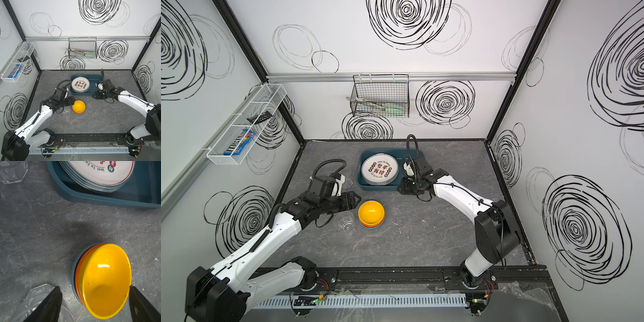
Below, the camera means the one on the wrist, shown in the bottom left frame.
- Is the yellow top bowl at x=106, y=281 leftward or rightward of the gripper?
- right
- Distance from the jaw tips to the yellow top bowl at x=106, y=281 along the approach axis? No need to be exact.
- 90 mm
